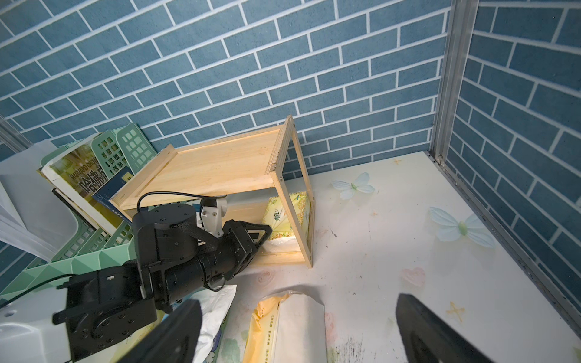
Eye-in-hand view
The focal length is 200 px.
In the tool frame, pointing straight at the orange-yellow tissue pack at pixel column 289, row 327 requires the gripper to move down.
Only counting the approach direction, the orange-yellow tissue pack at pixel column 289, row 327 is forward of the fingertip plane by 12.5cm.
